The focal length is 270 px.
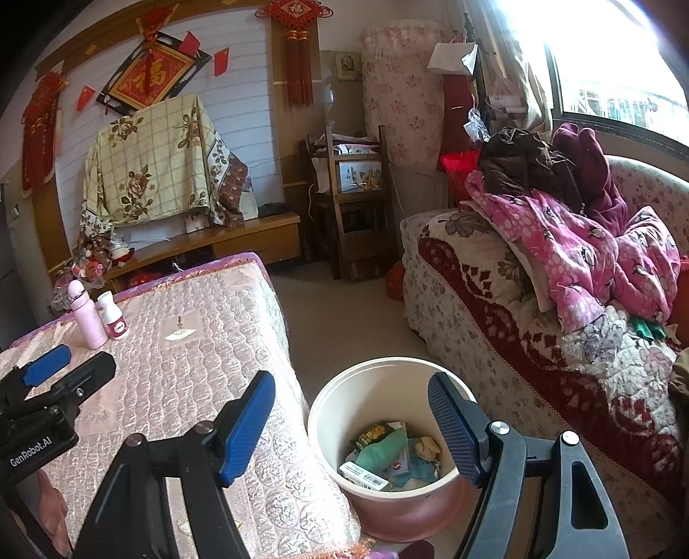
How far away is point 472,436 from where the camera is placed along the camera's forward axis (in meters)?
0.070

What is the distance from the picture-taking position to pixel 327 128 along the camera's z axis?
1.185 m

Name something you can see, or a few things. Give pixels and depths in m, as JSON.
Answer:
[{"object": "sofa", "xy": [517, 301], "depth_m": 0.533}]

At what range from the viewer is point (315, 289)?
1.535m

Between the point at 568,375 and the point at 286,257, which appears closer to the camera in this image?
the point at 568,375

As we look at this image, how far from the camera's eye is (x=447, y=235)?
0.687m

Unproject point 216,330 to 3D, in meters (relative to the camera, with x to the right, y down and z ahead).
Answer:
(-0.246, 0.052, 0.451)

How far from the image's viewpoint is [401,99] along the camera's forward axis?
125.6 cm

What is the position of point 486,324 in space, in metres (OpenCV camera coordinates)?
(0.328, 0.051, 0.568)

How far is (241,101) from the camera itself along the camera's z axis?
1.274 m

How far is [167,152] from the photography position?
3.722 ft

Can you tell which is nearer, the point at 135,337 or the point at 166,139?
the point at 135,337

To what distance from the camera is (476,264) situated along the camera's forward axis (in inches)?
24.12

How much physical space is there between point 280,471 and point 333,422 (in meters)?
0.241

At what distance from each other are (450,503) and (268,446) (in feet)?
1.473

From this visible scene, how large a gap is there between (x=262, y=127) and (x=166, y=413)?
1.788 metres

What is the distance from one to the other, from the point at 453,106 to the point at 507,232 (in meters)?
1.028

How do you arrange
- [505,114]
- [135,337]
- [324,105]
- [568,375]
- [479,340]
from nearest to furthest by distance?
[568,375], [135,337], [479,340], [505,114], [324,105]
